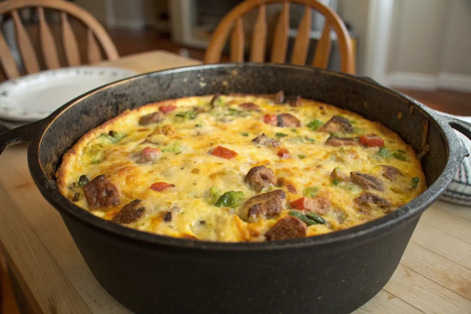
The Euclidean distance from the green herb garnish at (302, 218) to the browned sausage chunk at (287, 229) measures 2.2 cm.
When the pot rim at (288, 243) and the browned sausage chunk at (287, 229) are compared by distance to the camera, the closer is the pot rim.
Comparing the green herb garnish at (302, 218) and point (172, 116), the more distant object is point (172, 116).
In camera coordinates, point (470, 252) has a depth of 50.7 cm.
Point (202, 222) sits 47.0 cm from the camera.
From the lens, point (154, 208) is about 48.7 cm away.
